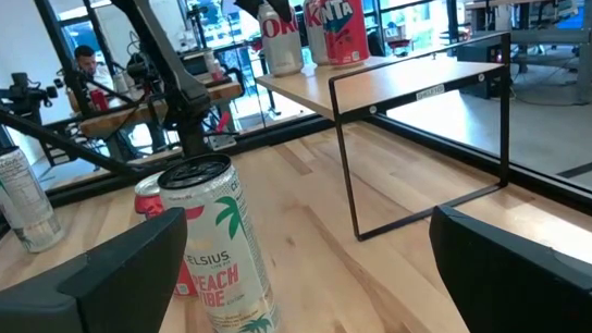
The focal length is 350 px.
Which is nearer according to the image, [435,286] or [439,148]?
[435,286]

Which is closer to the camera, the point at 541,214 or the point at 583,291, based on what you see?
the point at 583,291

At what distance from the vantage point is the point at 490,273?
0.266ft

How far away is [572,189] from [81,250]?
62.7cm

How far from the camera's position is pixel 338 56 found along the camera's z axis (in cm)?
56.7

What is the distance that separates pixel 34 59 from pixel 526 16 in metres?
4.19

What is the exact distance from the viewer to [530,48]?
3.17 metres

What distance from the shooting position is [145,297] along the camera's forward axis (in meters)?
0.08

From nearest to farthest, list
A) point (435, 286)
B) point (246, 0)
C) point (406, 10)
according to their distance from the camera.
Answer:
point (435, 286) → point (246, 0) → point (406, 10)

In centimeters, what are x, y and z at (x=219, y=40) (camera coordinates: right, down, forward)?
(-61.7, -100.6, 279.7)

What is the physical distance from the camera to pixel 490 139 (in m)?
2.28

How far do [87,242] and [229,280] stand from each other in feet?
1.25

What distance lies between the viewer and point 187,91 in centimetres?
67.9

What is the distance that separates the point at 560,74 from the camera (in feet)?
10.62

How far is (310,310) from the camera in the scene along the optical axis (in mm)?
314

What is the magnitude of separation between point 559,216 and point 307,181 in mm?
319

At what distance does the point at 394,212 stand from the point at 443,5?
3.38 metres

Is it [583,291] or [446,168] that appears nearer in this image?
[583,291]

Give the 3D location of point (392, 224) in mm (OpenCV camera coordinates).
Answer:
(109, 66, 406)

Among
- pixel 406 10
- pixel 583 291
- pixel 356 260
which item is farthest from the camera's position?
pixel 406 10

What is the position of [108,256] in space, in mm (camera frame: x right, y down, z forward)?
(-38, 18, 69)

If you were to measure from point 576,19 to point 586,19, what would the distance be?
0.35 m

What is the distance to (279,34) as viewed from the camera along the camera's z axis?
618mm
